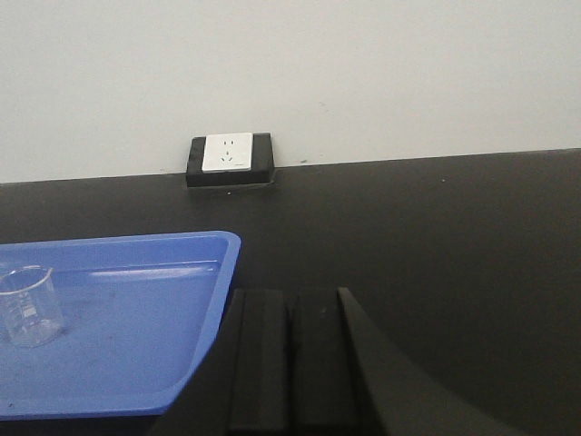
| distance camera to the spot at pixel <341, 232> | 0.57 m |
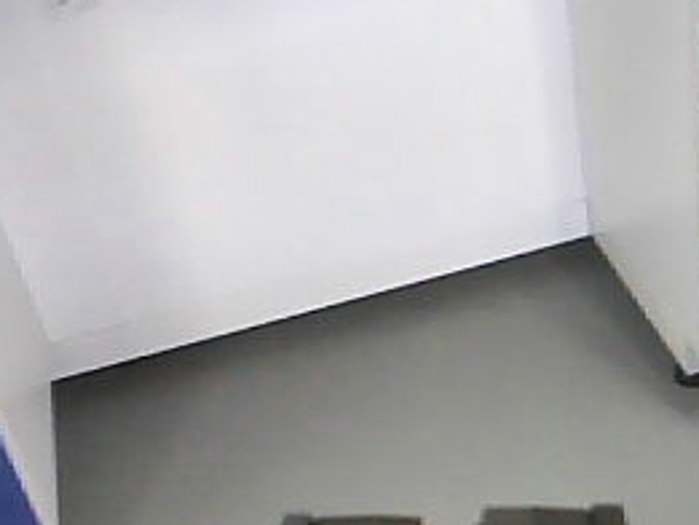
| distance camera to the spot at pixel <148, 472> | 1.41 m |
